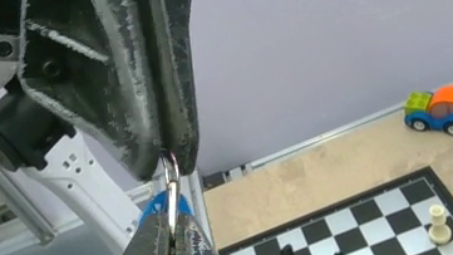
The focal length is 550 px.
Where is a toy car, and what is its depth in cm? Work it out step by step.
Position in the image: (443, 109)
Edge pixels: (441, 87), (441, 130)
Apparent size = 130 - 87 = 43 px
True size ~ 6.2 cm
Depth = focal length * true size / apparent size = 550 * 6.2 / 43 = 79.3 cm
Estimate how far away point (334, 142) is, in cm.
87.5
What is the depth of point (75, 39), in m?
0.18
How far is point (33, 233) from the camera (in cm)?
101.5
